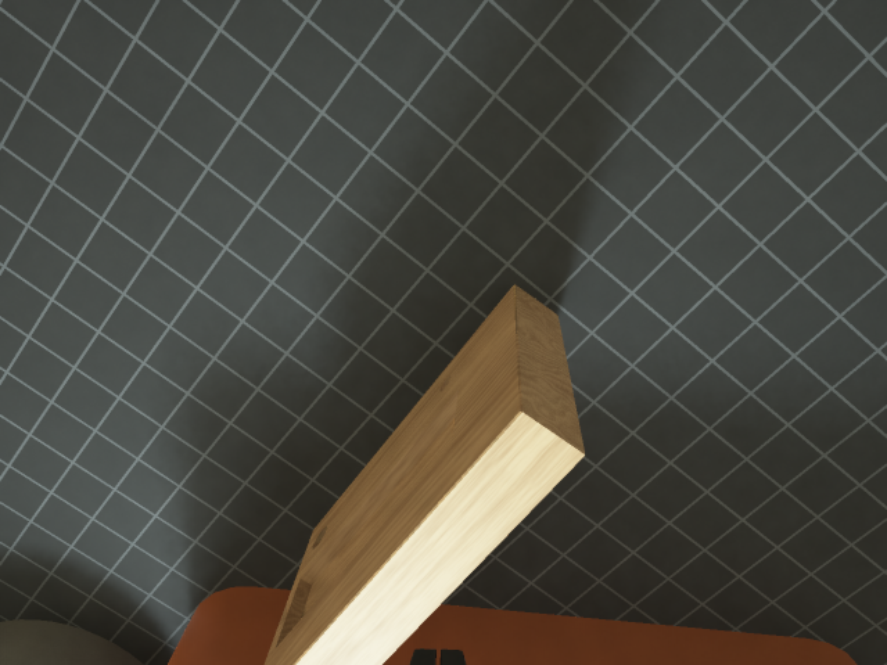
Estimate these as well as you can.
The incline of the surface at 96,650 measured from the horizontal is 77 deg.
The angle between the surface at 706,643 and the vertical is 0 deg.
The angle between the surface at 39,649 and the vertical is 7 deg.
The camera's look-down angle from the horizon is 67 deg.
